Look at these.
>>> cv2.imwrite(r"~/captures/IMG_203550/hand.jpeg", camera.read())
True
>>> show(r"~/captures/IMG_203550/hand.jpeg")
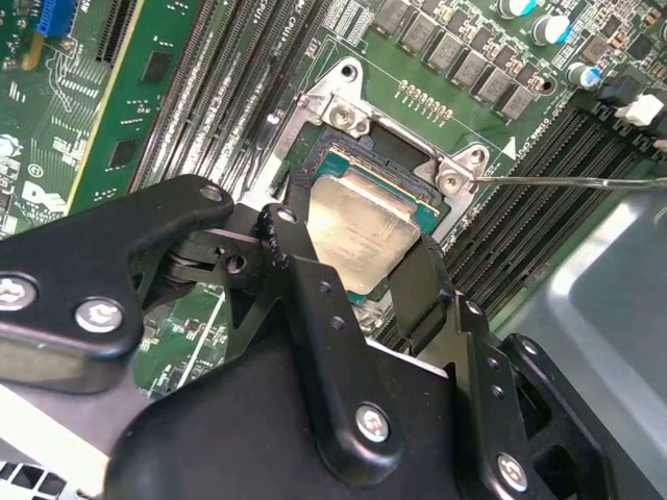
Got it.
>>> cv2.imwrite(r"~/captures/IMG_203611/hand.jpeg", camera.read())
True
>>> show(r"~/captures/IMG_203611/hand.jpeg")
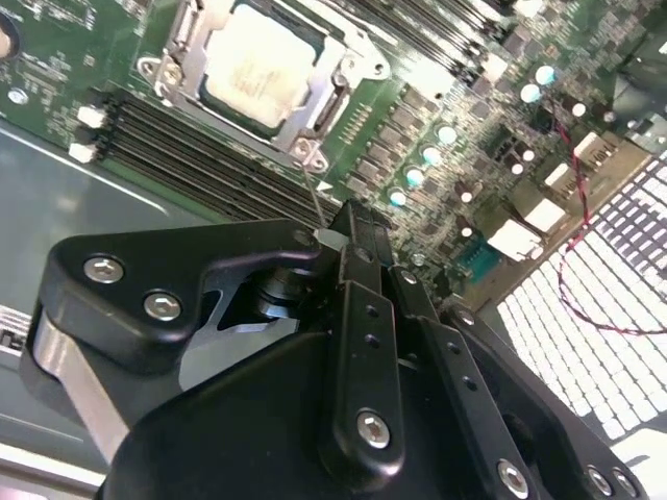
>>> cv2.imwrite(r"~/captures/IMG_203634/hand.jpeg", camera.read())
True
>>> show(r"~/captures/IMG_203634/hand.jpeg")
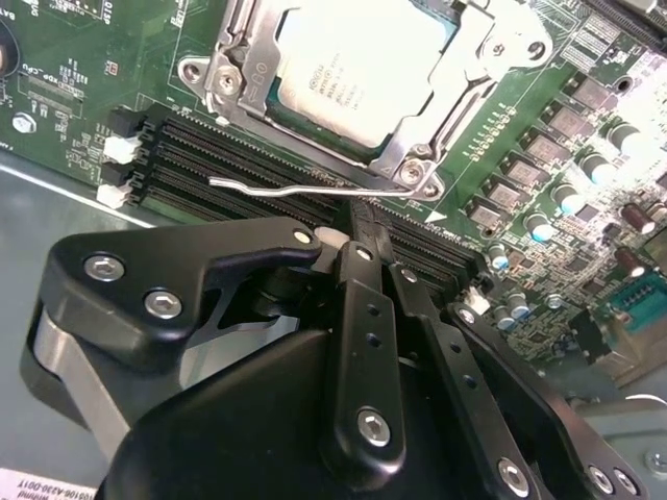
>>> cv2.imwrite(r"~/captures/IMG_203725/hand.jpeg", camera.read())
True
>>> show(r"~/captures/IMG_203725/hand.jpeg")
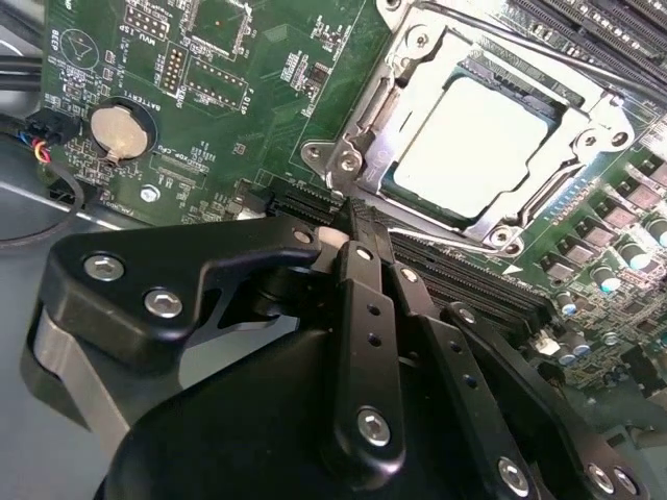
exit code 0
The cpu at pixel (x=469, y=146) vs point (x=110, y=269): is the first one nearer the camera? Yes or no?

no

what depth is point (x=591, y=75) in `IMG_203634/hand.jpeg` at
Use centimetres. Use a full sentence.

Along the camera's viewing axis, point (x=591, y=75) in `IMG_203634/hand.jpeg` is 12.9 centimeters out.

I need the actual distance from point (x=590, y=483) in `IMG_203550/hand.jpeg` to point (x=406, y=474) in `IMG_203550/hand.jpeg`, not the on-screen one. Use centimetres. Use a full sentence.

The distance of point (x=590, y=483) in `IMG_203550/hand.jpeg` from point (x=406, y=474) in `IMG_203550/hand.jpeg` is about 4.6 centimeters.

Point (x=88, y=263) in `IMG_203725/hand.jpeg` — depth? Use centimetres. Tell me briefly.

From the lens, point (x=88, y=263) in `IMG_203725/hand.jpeg` is about 7.0 centimeters away.

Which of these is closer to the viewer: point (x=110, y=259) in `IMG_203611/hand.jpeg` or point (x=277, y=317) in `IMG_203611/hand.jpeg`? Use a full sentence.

Of point (x=110, y=259) in `IMG_203611/hand.jpeg` and point (x=277, y=317) in `IMG_203611/hand.jpeg`, the shallower in depth is point (x=110, y=259) in `IMG_203611/hand.jpeg`.

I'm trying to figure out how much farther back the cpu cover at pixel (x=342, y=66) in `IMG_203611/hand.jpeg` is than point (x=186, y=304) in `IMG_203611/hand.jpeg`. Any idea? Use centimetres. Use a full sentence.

The depth of the cpu cover at pixel (x=342, y=66) in `IMG_203611/hand.jpeg` minus the depth of point (x=186, y=304) in `IMG_203611/hand.jpeg` comes out to 11.6 centimeters.

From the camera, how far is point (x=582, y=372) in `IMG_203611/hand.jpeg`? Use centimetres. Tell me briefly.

The depth of point (x=582, y=372) in `IMG_203611/hand.jpeg` is 16.2 centimeters.

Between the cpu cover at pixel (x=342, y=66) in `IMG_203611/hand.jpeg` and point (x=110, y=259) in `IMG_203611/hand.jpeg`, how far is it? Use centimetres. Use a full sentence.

Point (x=110, y=259) in `IMG_203611/hand.jpeg` and the cpu cover at pixel (x=342, y=66) in `IMG_203611/hand.jpeg` sit about 15.0 centimeters from each other.

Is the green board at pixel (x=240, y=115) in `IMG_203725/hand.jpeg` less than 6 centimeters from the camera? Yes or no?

no

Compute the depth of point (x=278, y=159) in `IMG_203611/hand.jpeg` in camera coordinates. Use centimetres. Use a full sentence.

The z-distance from the camera to point (x=278, y=159) in `IMG_203611/hand.jpeg` is 21.8 centimeters.

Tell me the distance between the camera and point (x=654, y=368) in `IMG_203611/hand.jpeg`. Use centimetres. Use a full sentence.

The distance from the camera to point (x=654, y=368) in `IMG_203611/hand.jpeg` is 13.9 centimeters.

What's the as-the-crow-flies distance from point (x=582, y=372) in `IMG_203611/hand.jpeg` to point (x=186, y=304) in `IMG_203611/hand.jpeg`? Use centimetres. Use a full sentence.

The direct distance between point (x=582, y=372) in `IMG_203611/hand.jpeg` and point (x=186, y=304) in `IMG_203611/hand.jpeg` works out to 15.9 centimeters.

